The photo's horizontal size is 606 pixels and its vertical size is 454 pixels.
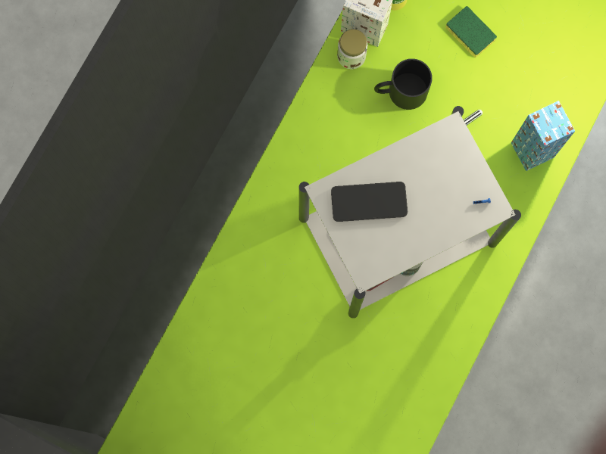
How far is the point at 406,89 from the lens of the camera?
9.173 ft

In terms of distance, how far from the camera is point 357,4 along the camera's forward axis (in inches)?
105.18

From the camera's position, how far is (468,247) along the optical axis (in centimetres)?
272.5

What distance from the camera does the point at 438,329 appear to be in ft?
8.844

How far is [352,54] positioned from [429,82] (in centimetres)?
17.9

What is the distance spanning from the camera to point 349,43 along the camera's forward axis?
8.922ft

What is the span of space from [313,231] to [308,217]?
35 millimetres

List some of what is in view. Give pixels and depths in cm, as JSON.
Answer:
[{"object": "jar", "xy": [352, 49], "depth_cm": 271.7}, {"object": "mug", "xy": [408, 84], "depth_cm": 279.8}]

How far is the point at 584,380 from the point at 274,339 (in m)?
1.177

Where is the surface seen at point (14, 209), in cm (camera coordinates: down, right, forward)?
(-2.9, -49.9, 217.7)

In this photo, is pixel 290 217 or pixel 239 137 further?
pixel 239 137

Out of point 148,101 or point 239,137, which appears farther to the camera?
point 239,137

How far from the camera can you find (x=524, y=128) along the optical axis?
2.630 metres

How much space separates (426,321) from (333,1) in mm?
1343

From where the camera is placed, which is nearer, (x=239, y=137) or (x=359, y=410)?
(x=359, y=410)

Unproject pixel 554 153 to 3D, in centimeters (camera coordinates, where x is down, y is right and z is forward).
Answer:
(-15.9, 53.9, 270.7)

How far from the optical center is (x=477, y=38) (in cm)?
279.7

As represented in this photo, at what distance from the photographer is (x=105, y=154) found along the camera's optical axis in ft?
8.387
